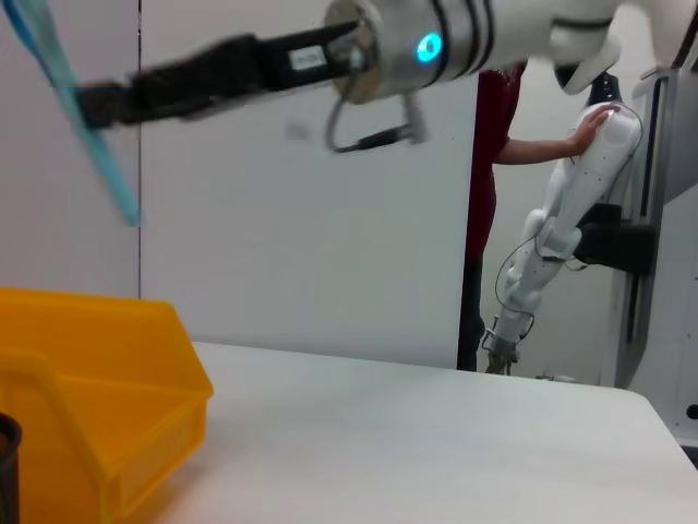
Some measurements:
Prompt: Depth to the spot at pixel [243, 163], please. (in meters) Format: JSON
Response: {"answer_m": 0.799}

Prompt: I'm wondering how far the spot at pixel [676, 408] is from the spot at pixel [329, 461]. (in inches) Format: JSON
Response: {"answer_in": 70.3}

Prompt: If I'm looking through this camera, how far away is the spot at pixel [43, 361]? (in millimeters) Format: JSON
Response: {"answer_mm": 337}

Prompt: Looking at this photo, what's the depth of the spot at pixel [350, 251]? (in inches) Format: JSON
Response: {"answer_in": 31.0}

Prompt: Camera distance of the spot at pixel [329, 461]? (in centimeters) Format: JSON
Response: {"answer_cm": 50.9}

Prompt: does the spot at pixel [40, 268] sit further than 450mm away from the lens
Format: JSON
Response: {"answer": true}

